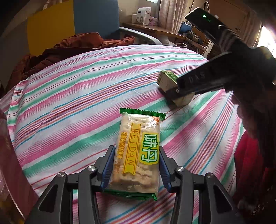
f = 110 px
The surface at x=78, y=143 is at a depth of 11.9 cm.
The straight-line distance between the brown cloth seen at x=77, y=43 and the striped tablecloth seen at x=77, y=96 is 33.9 cm.
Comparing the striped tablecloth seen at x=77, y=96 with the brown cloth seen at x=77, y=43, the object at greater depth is the brown cloth.
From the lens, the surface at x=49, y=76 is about 18.5 cm away.
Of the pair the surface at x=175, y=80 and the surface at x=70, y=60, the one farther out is the surface at x=70, y=60.
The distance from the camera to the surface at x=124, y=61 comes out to 24.5 cm.
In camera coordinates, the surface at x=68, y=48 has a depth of 27.5 cm.
